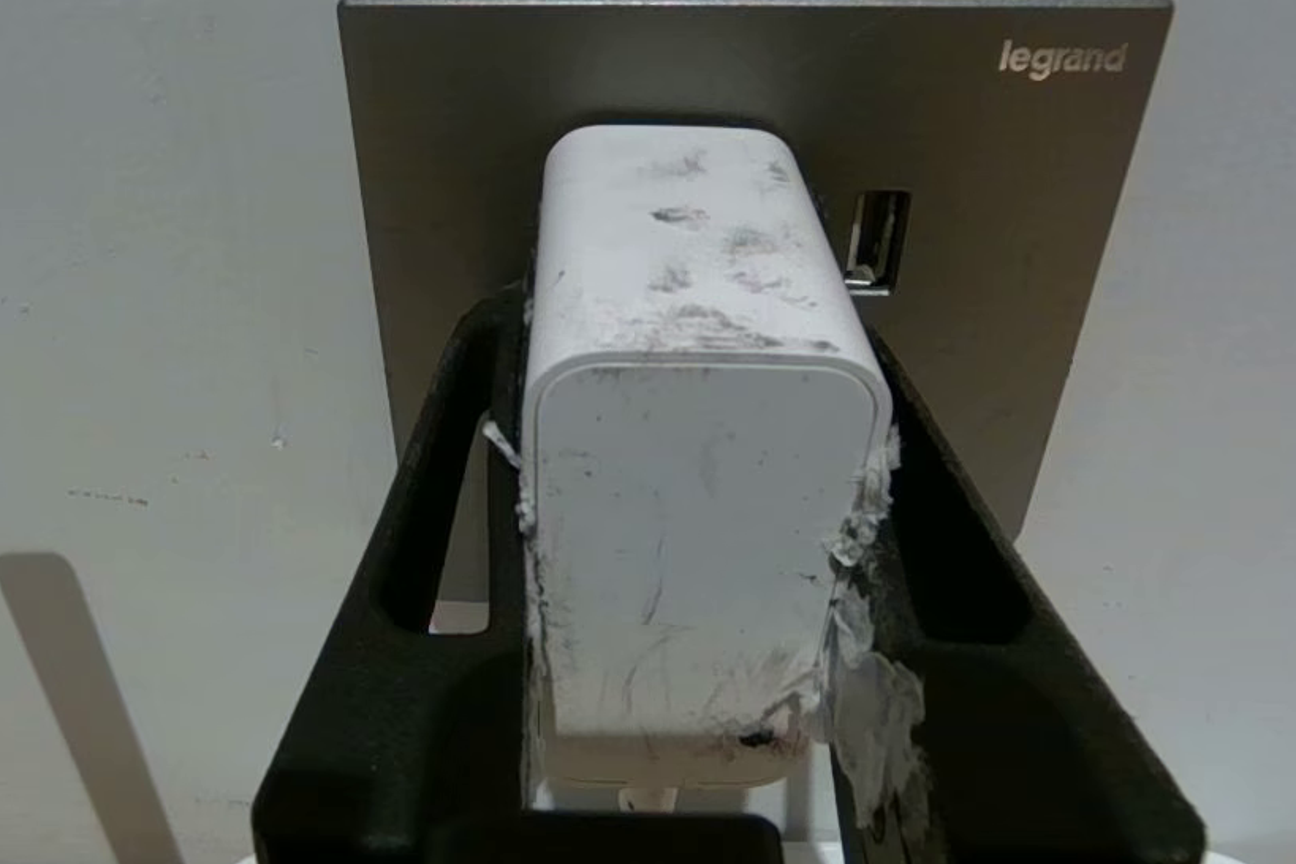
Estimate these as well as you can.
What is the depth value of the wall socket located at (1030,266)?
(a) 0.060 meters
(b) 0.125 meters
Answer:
b
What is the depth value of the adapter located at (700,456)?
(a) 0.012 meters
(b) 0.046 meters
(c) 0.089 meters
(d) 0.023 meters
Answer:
c
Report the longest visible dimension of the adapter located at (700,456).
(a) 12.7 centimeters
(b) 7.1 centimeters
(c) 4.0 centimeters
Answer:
b
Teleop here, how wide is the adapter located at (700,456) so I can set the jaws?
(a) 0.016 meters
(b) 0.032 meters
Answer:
b
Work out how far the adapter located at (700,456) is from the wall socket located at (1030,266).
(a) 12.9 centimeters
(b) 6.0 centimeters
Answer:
b
